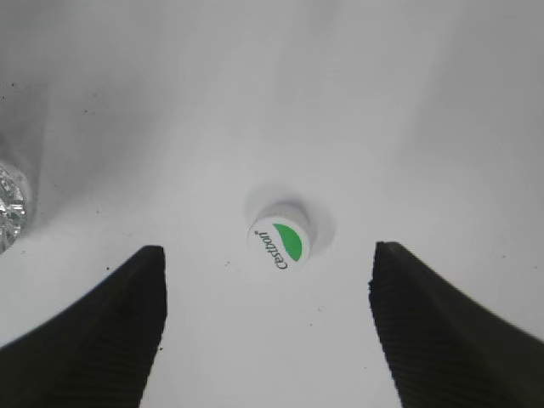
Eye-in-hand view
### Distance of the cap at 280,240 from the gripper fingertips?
3.5 inches.

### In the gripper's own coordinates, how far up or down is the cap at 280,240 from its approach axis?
Down by 1.5 inches.

